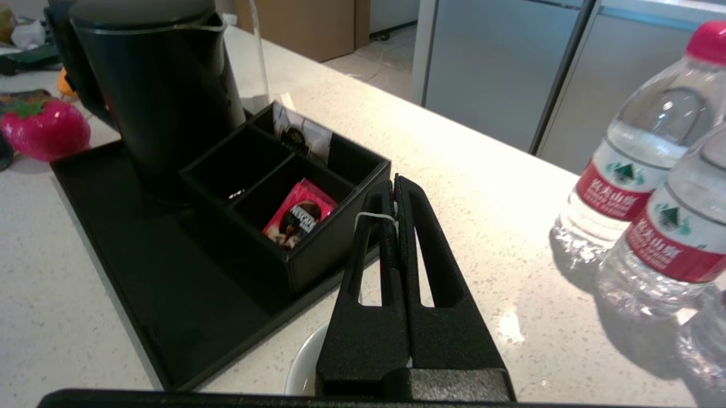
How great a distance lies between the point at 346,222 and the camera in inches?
11.85

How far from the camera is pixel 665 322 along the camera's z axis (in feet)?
0.96

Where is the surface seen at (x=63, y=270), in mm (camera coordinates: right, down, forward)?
(-285, 62, 342)

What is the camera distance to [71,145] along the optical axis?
460 mm

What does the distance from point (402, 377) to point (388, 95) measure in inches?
23.05

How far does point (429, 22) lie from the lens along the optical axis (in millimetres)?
1621

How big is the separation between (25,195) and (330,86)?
443mm

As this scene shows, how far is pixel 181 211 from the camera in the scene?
40.0 cm

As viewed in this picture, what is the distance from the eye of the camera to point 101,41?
0.29m

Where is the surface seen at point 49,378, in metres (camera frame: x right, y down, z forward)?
(-0.234, 0.129, 0.269)

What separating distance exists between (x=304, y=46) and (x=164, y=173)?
8.429 feet

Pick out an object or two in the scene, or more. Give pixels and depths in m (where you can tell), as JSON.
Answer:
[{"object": "black organiser box", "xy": [318, 255], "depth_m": 0.293}, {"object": "dark sachet", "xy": [301, 138], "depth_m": 0.365}, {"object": "red packet", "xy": [299, 217], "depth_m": 0.324}, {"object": "water bottles", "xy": [627, 165]}]

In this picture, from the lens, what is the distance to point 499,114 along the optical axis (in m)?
1.52

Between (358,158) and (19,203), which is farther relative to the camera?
(19,203)

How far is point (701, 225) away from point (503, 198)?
0.19 m

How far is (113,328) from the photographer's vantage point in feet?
0.98

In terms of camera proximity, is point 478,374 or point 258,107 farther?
point 258,107

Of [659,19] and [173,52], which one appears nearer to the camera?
[173,52]
